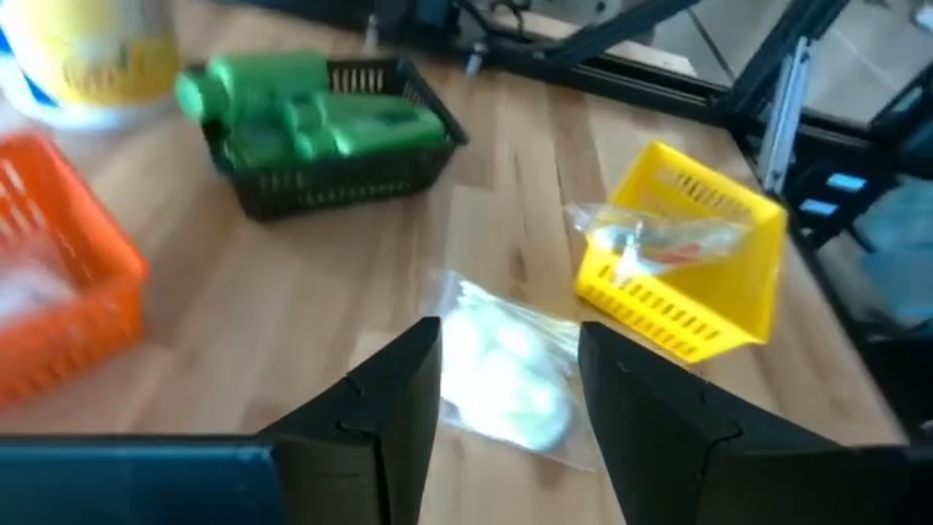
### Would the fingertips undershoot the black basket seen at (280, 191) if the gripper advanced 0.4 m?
No.

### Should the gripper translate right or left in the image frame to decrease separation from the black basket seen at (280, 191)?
Left.

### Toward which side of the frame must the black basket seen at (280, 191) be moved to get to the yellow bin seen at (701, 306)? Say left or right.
Right.

